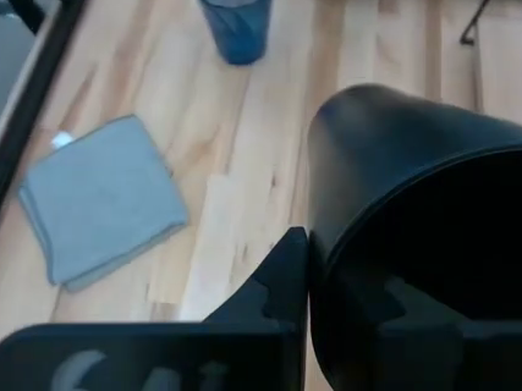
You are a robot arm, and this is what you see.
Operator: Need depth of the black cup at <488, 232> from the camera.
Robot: 13.2 cm.
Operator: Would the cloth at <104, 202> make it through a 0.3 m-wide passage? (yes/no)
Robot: Yes.
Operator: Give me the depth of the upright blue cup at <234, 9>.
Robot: 41.7 cm.
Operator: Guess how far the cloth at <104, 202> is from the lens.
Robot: 43.0 cm.
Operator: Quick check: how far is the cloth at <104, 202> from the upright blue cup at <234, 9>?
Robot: 25.0 cm.
